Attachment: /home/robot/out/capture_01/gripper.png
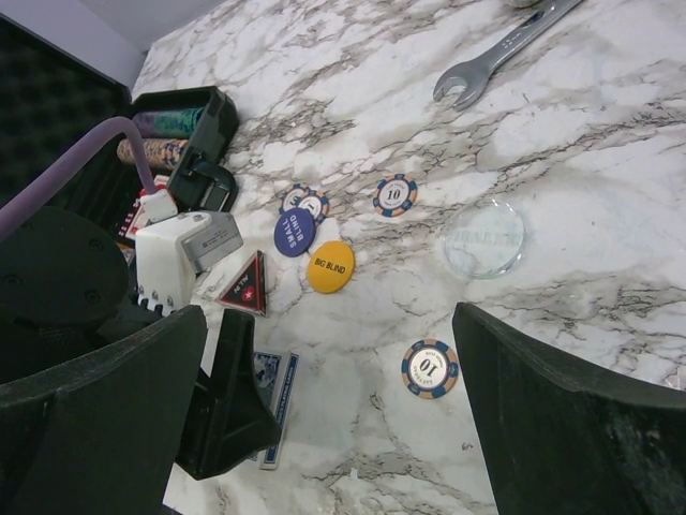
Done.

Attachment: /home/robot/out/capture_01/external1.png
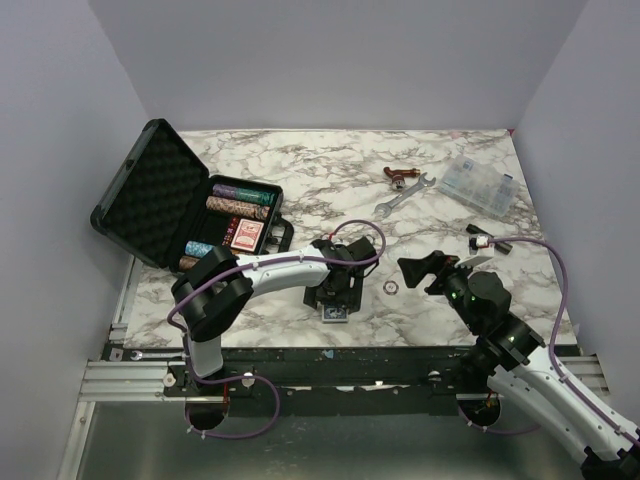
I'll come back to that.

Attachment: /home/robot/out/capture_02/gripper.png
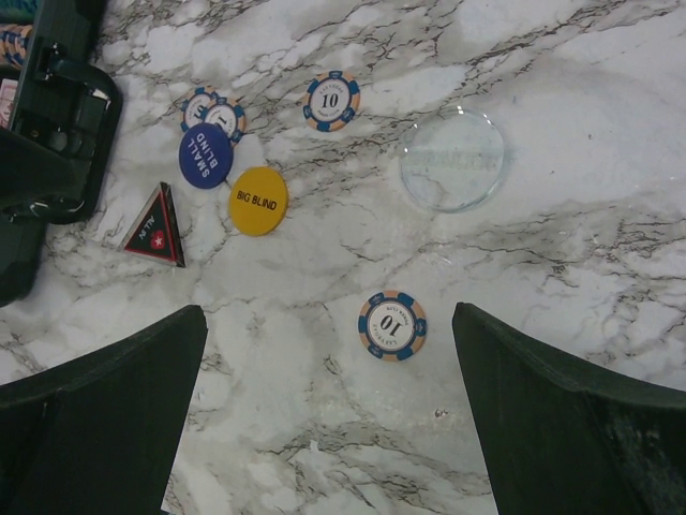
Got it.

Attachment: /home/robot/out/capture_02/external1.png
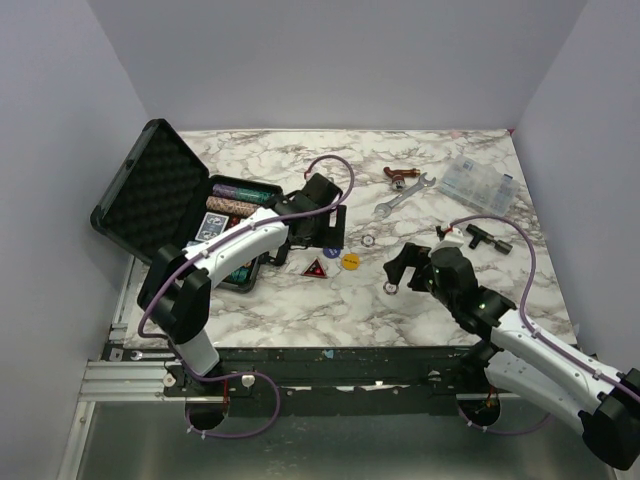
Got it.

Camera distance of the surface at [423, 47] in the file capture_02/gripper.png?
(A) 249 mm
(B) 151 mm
(A)
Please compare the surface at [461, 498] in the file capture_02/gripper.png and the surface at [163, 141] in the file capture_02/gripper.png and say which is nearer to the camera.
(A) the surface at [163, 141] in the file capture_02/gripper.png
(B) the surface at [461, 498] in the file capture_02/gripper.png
(B)
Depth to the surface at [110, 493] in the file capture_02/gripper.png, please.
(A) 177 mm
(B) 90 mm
(B)
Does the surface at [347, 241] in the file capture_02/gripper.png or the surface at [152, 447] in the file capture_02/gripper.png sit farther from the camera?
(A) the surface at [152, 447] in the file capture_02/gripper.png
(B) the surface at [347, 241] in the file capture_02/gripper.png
(B)
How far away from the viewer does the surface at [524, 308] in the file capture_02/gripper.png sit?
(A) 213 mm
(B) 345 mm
(A)
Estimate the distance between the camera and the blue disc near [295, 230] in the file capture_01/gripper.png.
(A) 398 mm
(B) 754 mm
(A)
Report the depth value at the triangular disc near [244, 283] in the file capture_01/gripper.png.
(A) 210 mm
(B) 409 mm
(B)
